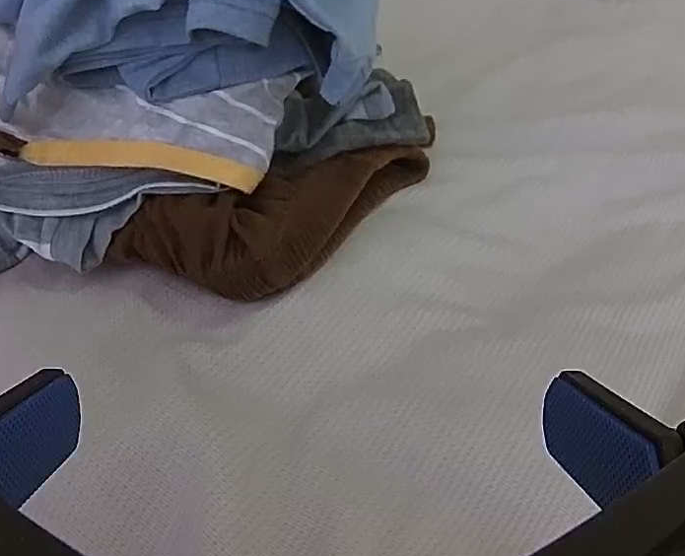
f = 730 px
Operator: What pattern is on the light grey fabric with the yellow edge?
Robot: Thin white stripes
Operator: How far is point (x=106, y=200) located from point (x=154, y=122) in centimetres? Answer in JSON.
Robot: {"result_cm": 4.5}
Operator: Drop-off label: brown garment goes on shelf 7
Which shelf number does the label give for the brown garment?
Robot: The label says the brown garment goes on shelf 7.
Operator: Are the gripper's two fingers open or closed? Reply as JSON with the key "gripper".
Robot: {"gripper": "open"}
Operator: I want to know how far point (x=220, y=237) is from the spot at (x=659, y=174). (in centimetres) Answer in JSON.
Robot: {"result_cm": 26.9}
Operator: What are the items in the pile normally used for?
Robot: Wearing as clothing
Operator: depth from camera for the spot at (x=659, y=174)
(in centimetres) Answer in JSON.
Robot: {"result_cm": 42.4}
